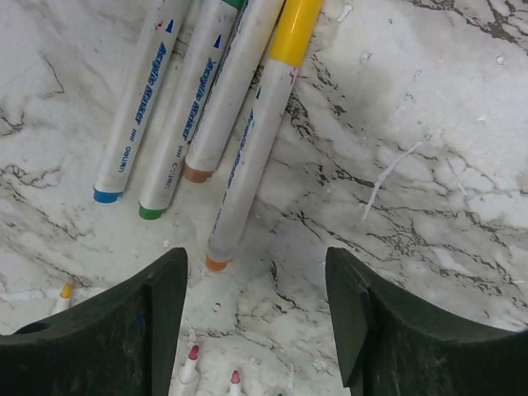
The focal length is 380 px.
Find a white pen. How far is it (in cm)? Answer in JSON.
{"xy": [167, 11], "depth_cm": 13.4}
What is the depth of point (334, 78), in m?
0.144
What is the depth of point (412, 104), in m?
0.144
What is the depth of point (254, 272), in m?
0.177
